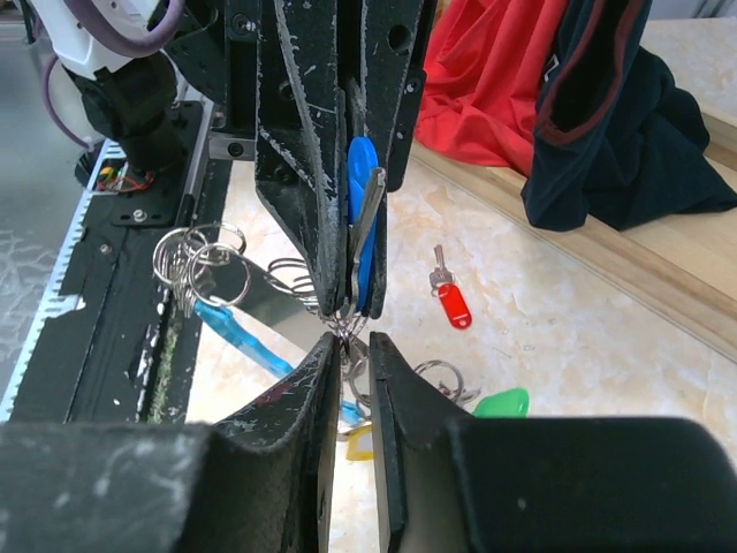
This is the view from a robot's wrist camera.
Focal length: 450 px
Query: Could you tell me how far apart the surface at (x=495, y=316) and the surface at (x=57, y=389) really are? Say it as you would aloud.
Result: Forty-one centimetres.
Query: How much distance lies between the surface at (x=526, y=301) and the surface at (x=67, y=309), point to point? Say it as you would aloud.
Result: Forty-five centimetres.
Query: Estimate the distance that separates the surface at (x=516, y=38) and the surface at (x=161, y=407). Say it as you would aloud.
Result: Forty-eight centimetres.
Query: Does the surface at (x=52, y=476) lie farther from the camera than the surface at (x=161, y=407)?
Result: No.
